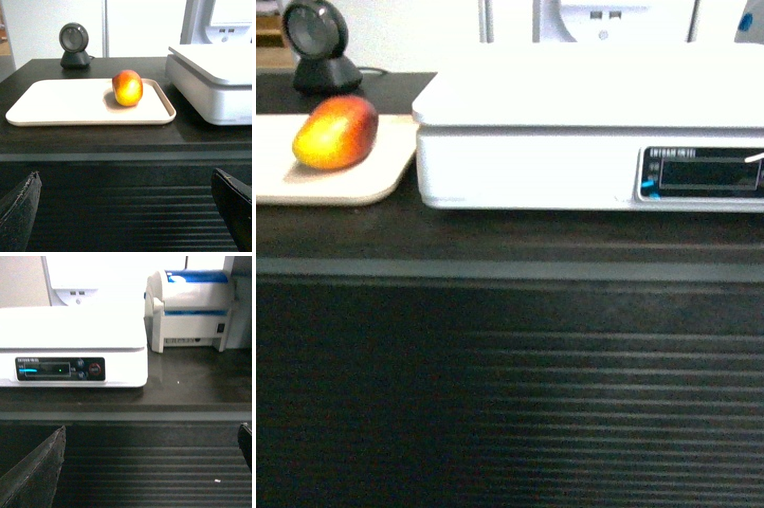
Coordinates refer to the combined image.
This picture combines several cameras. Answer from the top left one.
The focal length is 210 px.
In the pointing direction, the distance still to close between the jaws and the dark red mango at (127, 88) is 30.4 cm.
Only counting the approach direction, the white scale at (219, 84) is forward of the fingertip plane by 21.6 cm.
The side offset from the fingertips to the white scale at (219, 84) works out to 15.5 cm to the right.
The left/right gap between the gripper fingers and the dark red mango at (127, 88) measures 3.5 cm to the right.
